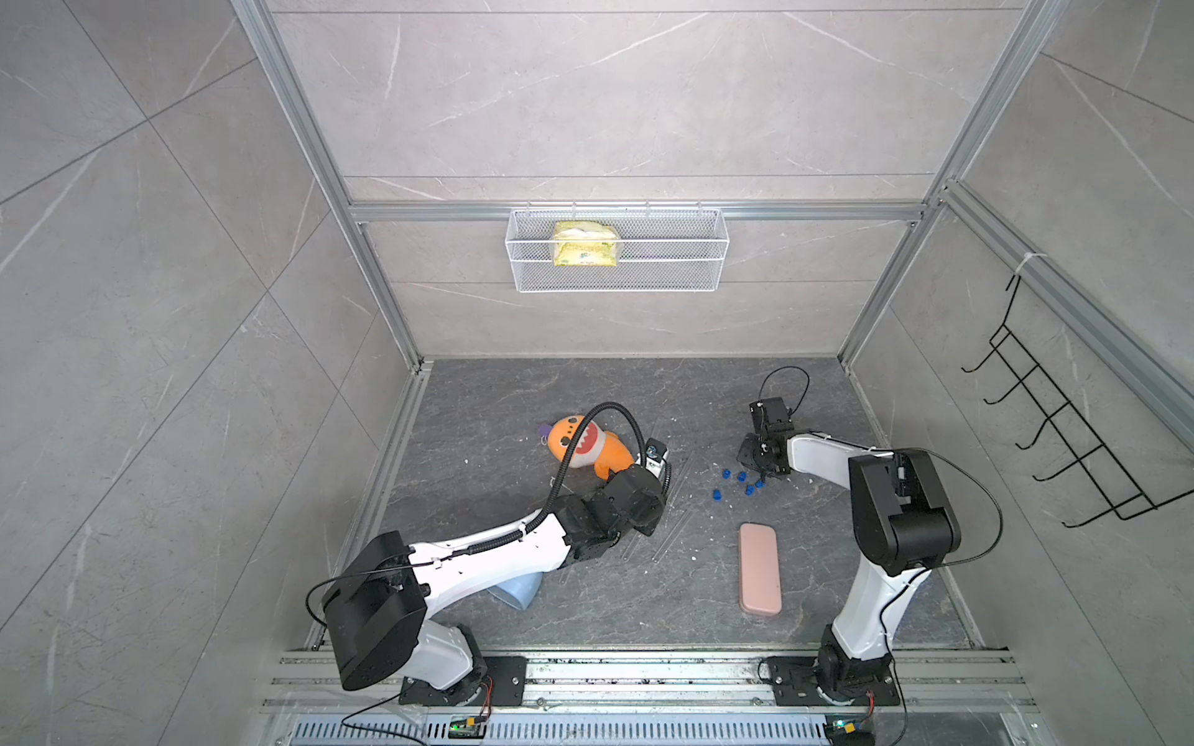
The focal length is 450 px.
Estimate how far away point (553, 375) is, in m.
1.198
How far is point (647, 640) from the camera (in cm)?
79.9
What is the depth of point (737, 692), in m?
0.746
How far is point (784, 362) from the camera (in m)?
1.237
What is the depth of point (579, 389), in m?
1.170
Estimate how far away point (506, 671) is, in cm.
78.9
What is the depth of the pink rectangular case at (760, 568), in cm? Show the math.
Edges: (760, 523), (760, 612)
Real size ≈ 16.5 cm
Apparent size = 612 - 523 = 89 px
Distance = focal length × real size / apparent size = 450 × 16.5 / 89 = 83.4 cm
